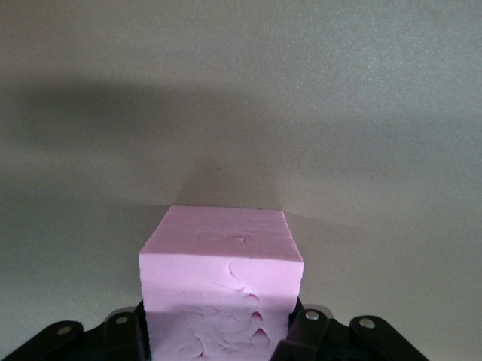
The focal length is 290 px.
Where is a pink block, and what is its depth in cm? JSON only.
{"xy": [221, 268], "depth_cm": 10.7}
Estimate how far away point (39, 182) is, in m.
0.164
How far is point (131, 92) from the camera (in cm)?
14.8
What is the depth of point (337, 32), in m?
0.138
